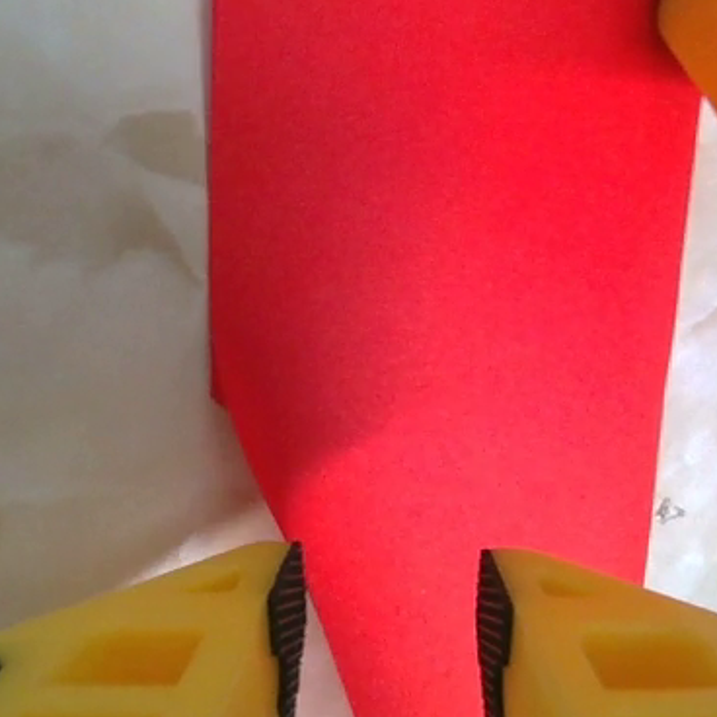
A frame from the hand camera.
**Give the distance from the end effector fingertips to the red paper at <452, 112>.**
6.4 centimetres.

